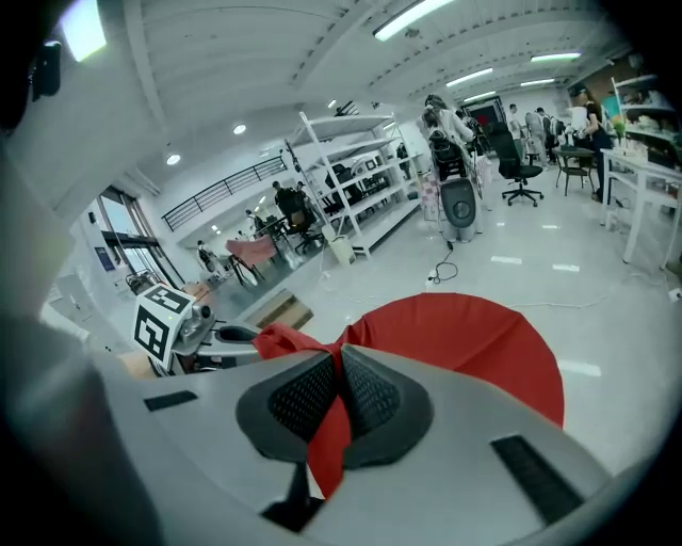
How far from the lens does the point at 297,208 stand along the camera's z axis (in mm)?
2656

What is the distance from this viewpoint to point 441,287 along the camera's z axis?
1.151 metres

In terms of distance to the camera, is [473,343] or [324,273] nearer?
[473,343]

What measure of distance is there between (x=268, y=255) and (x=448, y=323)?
2.690 metres

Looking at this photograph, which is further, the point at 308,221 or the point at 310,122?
the point at 308,221

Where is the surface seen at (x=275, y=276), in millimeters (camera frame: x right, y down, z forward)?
(-985, 117, 2285)

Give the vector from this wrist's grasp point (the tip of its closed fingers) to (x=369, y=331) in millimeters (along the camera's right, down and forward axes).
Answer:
(76, 104, 282)

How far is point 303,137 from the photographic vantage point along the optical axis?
1.670m

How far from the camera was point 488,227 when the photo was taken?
141.9 centimetres

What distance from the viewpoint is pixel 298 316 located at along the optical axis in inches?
60.76

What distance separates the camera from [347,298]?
1587mm

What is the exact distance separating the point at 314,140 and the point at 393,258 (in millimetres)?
1591

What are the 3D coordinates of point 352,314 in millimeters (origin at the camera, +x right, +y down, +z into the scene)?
(90, 395, 1375)

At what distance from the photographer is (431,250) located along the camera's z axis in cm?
161.3

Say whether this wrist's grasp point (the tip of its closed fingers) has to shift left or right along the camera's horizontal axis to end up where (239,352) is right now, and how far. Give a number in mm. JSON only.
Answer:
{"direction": "left", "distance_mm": 113}

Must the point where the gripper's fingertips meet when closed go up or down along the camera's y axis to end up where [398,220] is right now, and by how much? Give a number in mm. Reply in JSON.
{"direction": "up", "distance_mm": 804}

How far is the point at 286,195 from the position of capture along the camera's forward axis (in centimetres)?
266.5

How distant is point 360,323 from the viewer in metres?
0.423

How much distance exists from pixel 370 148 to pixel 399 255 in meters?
1.891

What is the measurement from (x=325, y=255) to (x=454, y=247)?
64.70 inches

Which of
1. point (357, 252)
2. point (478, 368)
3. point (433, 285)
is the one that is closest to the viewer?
point (478, 368)

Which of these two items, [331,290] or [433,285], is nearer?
[433,285]

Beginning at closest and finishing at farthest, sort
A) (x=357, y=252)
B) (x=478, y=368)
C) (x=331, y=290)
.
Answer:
(x=478, y=368) < (x=331, y=290) < (x=357, y=252)

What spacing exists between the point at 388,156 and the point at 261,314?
336.1 cm

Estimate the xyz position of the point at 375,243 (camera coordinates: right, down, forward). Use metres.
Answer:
(0.504, -0.377, 2.358)

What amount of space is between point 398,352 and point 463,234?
1.675 m

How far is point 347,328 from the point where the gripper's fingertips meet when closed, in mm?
336
